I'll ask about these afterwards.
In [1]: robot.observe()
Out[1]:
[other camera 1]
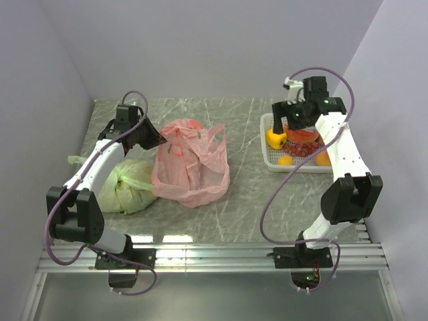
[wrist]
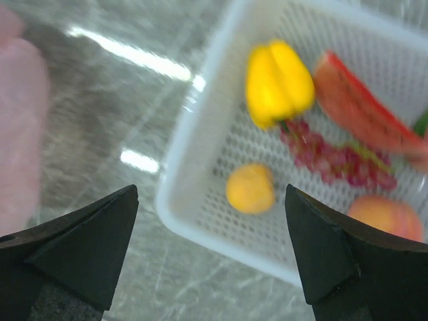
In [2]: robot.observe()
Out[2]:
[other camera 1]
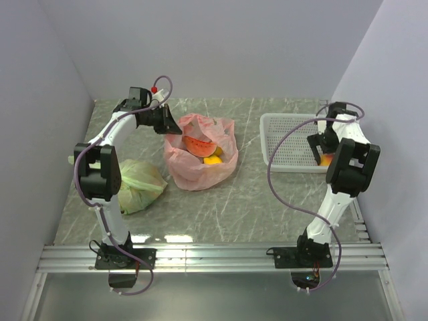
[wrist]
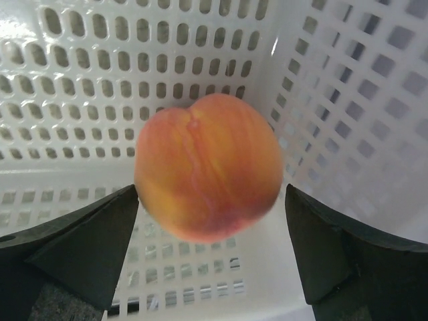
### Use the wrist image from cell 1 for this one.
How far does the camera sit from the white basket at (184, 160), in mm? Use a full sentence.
The white basket at (184, 160) is at a depth of 267 millimetres.

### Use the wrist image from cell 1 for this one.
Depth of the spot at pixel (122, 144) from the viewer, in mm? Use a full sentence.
The camera is separated from the spot at pixel (122, 144) by 372 millimetres.

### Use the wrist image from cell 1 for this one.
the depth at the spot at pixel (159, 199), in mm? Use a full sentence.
Judging by eye, the spot at pixel (159, 199) is 272 millimetres from the camera.

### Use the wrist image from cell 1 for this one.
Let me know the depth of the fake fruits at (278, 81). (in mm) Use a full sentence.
In camera coordinates, the fake fruits at (278, 81) have a depth of 273 millimetres.

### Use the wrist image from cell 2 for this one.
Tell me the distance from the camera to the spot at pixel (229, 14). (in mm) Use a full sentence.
The image puts the spot at pixel (229, 14) at a depth of 127 millimetres.

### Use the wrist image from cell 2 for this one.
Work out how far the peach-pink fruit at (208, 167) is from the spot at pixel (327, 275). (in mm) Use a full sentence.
A straight line from the peach-pink fruit at (208, 167) to the spot at pixel (327, 275) would be 60 millimetres long.

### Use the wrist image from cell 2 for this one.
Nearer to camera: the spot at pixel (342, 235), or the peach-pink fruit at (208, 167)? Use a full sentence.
Between the spot at pixel (342, 235) and the peach-pink fruit at (208, 167), the lens is nearest to the spot at pixel (342, 235).

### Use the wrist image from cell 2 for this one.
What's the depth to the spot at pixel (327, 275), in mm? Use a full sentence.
Along the camera's viewing axis, the spot at pixel (327, 275) is 90 millimetres out.

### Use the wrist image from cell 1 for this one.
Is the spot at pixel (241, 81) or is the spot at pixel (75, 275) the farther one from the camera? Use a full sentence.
In terms of distance to the camera, between the spot at pixel (241, 81) and the spot at pixel (75, 275) the larger belongs to the spot at pixel (241, 81).

